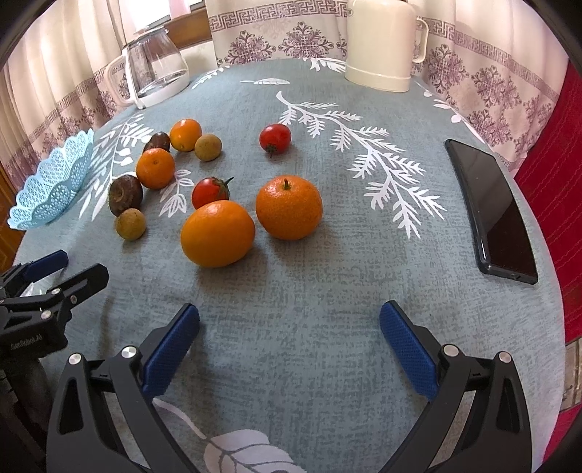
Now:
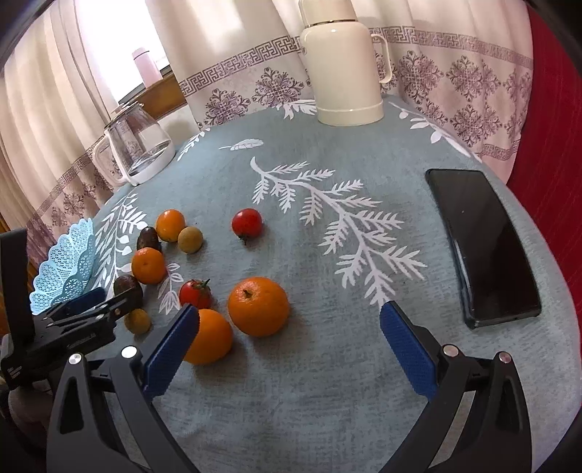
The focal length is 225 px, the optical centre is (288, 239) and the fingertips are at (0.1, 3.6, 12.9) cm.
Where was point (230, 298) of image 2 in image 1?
[261, 192]
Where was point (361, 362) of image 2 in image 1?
[390, 281]
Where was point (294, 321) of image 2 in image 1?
[322, 231]
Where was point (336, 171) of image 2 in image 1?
[364, 117]
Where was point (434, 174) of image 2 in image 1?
[453, 144]
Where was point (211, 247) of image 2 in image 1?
[231, 157]
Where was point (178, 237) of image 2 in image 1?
[195, 143]
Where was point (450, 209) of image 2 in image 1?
[467, 172]
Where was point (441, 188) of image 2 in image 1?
[459, 155]
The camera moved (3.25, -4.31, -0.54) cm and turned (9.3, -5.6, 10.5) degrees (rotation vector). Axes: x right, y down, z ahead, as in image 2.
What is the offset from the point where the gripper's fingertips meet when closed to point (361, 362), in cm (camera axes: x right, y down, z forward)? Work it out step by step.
Match in image 1: (390, 281)
Lens distortion: large, but it mostly cancels out here
Without the rotation = (390, 281) rotated by (-9.3, 5.6, -10.5) degrees = (433, 300)
Disparity in x = 433 - 361 = 72 px
Pixels from centre = 433 - 288 = 145 px
Depth = (focal length · move right - pixels from centre · move ahead) / disparity = (225 · 3.25 - 145 · (-0.54)) / 72 = (731.25 - (-78.3)) / 72 = 809.55 / 72 = 11.2 cm
Right of the camera ≈ 4.2 cm
Down from the camera ≈ 7.2 cm
From the fingertips = (right, down, depth) - fingertips = (4.2, 7.2, 11.2) - (0.1, 3.6, 12.9) = (4.1, 3.6, -1.7) cm
Would the fingertips close on that exact spot? no
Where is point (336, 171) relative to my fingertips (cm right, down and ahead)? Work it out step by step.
Match in image 1: (364, 117)
Lens distortion: too large to triangulate
Depth by eye ≈ 24.2 cm
Right of the camera ≈ 5.4 cm
Down from the camera ≈ -7.8 cm
From the fingertips = (right, down, depth) - fingertips = (5.4, -7.8, 24.2) - (0.1, 3.6, 12.9) = (5.3, -11.4, 11.3) cm
Would the fingertips close on that exact spot? no
